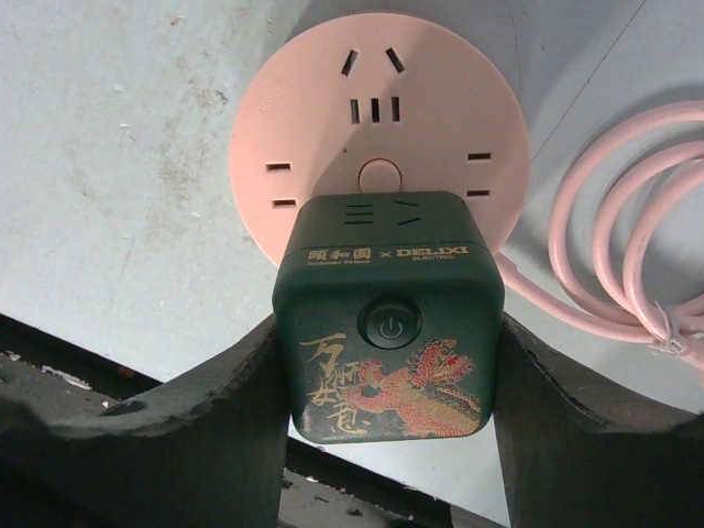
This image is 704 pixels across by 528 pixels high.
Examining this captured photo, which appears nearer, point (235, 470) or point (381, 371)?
point (235, 470)

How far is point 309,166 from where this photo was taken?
0.509 ft

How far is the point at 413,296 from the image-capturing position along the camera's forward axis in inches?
4.27

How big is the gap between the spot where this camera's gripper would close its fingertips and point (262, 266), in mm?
83

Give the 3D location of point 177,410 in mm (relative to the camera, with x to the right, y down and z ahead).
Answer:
(-28, 24, 80)

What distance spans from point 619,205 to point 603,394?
0.407 ft

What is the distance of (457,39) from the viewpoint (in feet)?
0.449

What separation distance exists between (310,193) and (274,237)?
22 millimetres

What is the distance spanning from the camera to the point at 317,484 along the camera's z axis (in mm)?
277

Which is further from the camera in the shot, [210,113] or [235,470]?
[210,113]

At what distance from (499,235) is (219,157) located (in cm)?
11.1

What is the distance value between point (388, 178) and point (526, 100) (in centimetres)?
6.3

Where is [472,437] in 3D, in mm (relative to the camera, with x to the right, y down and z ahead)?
(66, 95, 254)

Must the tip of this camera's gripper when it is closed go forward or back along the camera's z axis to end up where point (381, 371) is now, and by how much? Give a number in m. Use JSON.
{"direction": "back", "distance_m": 0.031}

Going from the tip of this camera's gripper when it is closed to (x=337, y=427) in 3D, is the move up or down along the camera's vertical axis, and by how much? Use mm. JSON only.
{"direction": "down", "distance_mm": 26}

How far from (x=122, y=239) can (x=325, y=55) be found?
124 millimetres

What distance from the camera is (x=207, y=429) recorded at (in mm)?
83

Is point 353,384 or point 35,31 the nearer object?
point 353,384

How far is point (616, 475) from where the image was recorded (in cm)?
5.7

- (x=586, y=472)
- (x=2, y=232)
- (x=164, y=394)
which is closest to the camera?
(x=586, y=472)

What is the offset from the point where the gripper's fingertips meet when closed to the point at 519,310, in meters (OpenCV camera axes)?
(0.065, 0.004, 0.065)

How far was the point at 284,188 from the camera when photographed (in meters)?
0.159

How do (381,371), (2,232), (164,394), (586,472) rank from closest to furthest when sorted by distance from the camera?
1. (586,472)
2. (164,394)
3. (381,371)
4. (2,232)

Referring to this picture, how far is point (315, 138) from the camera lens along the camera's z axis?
151 mm

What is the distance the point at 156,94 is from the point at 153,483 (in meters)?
0.152

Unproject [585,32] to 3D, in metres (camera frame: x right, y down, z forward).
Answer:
(0.081, -0.080, 0.156)

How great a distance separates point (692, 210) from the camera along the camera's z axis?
0.183 m
